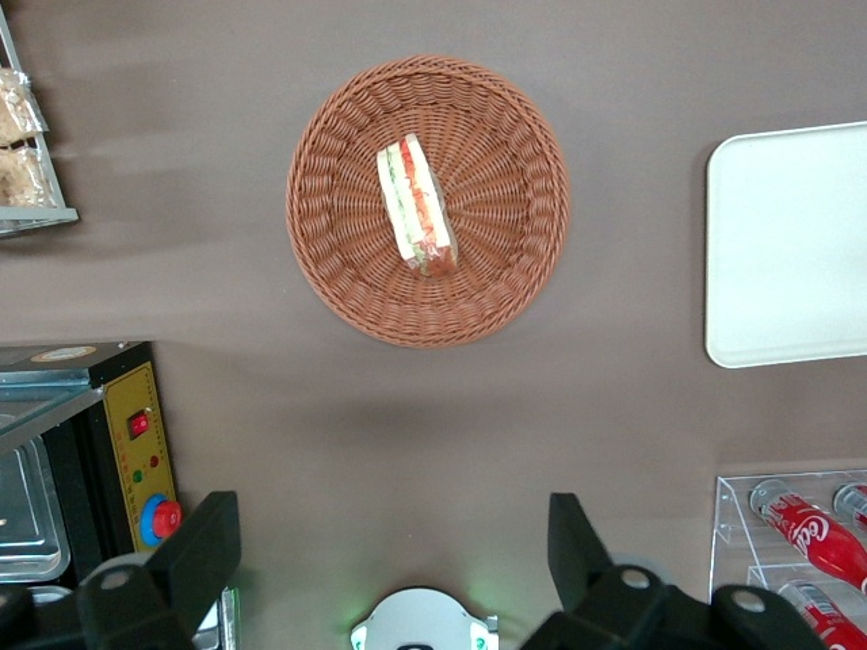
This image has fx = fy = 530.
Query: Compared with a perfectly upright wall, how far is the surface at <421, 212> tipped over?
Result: ~49°.
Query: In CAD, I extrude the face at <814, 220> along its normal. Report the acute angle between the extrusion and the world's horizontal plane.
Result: ~90°.
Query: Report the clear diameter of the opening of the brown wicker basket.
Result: ~274 mm.
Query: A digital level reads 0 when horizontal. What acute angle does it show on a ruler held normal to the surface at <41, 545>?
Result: ~83°.
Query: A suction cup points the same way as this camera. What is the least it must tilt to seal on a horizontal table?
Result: ~13°.
